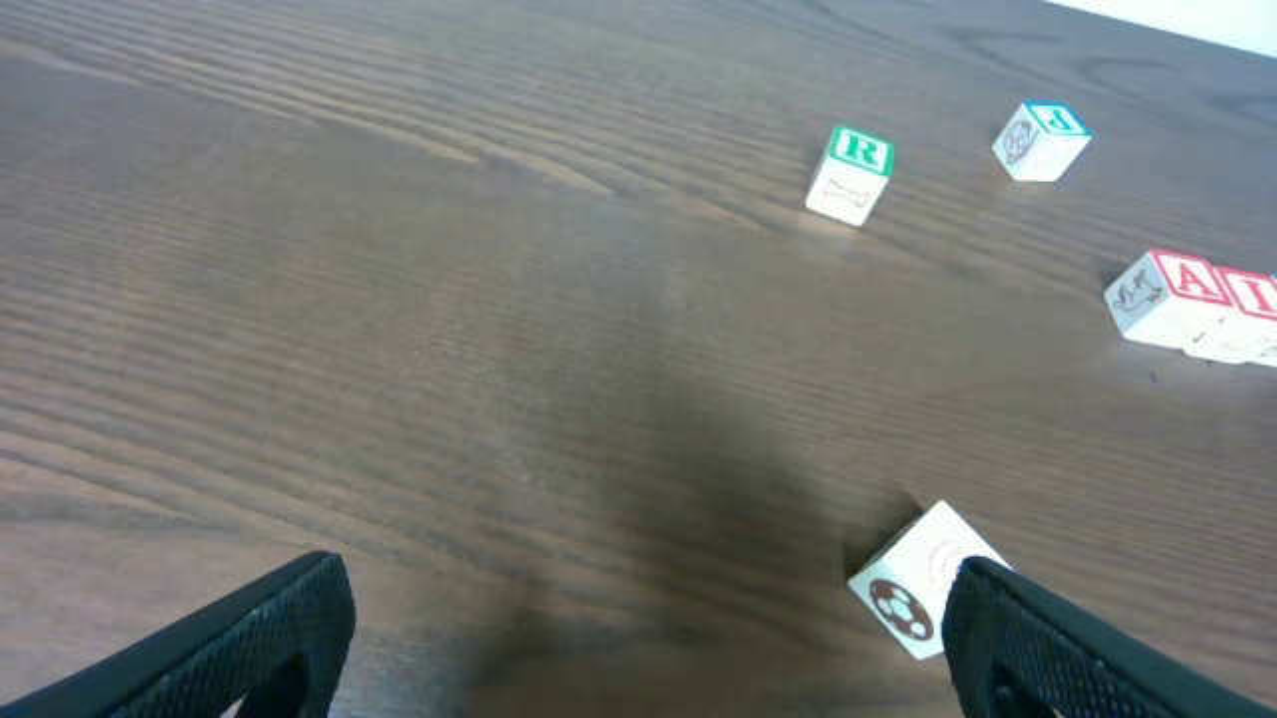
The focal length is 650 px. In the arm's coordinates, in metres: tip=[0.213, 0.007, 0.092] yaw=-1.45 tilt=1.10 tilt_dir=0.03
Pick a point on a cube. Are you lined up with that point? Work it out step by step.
Cube: at (1044, 138)
Spot straight below the gripper: (577, 701)
Offset right in the image ≈ 0.224 m
Offset up in the image ≈ 0.264 m
Image right, in the arm's axes = (cos(yaw), sin(yaw)) = (cos(-1.45), sin(-1.45)) = (0.121, -0.993)
Image up, in the arm's axes = (-sin(yaw), cos(yaw)) = (0.993, 0.121)
Move = offset right · image right + offset up · image up = 0.224 · (0.121, -0.993) + 0.264 · (0.993, 0.121) = (0.289, -0.190) m
Target = tip + move = (0.213, 0.007) + (0.289, -0.190) = (0.502, -0.183) m
Distance to move = √(0.289² + (-0.190)²) = 0.346 m
Lined up (within 0.02 m)? 0.346 ≥ 0.02, so no
